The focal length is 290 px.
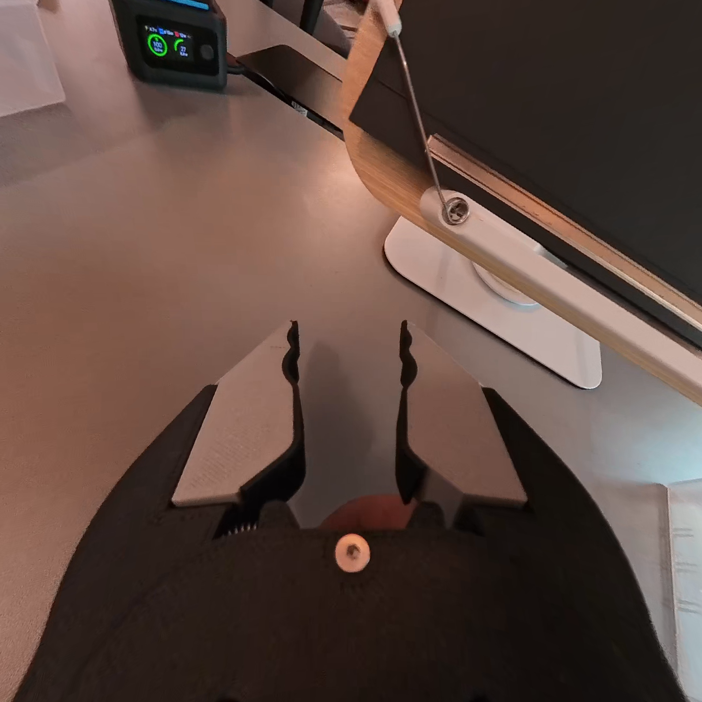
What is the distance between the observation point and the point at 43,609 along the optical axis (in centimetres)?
10.3

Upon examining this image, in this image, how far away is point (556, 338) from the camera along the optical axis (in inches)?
10.43

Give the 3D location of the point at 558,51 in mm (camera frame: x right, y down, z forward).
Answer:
(80, -115, 113)

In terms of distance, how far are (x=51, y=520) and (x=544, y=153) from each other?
248 millimetres

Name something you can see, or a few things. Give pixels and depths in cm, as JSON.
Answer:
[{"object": "monitor stand", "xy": [494, 304], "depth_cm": 25.8}, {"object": "lit display", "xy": [174, 47], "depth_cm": 23.0}, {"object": "dark screen", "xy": [569, 95], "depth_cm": 11.7}]

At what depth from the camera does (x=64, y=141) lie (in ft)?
0.629

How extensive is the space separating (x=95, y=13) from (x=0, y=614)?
43.6 centimetres

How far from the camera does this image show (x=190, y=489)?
0.207ft

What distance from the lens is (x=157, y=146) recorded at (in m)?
0.217

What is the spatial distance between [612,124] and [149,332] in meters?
0.230

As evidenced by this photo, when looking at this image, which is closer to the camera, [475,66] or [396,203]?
[475,66]

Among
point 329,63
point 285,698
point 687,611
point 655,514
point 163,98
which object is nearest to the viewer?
point 285,698

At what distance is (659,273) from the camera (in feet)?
0.444

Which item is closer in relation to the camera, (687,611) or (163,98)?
(687,611)

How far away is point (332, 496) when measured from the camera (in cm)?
15.0

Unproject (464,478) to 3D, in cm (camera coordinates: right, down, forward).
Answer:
(2.6, 2.9, 6.6)

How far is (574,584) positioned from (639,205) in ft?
0.508

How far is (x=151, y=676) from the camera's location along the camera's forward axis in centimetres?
3.8
